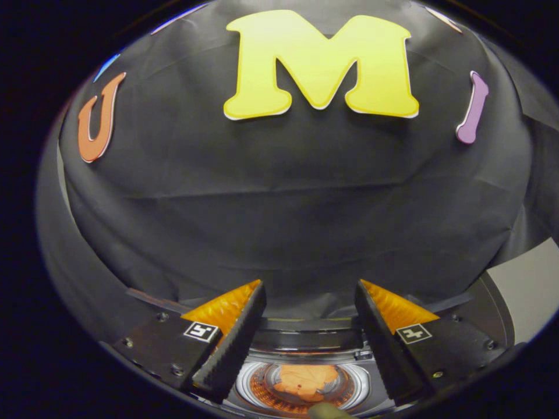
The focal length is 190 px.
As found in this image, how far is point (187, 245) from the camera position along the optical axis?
0.524m

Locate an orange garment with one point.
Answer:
(305,378)

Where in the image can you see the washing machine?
[310, 340]

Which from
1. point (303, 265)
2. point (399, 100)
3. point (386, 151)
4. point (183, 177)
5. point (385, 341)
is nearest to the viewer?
point (385, 341)

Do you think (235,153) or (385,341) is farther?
(235,153)

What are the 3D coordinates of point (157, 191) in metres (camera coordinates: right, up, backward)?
(-0.322, 0.053, -0.406)

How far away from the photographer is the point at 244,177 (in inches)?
14.95

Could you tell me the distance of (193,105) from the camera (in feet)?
0.932

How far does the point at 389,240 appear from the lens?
477mm

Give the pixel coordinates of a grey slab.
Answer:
[529, 288]

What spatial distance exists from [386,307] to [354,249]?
0.439 meters

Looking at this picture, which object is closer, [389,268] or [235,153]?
[235,153]

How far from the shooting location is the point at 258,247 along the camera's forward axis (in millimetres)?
505

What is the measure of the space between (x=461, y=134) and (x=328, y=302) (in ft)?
2.744

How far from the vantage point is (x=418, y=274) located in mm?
587

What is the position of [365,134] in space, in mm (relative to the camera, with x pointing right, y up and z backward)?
(158, 169, -306)

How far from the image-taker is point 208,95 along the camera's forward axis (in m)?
0.272

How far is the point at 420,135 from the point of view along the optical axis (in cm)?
28.8

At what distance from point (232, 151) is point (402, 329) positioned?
38.1cm

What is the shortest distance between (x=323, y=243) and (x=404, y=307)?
406 mm
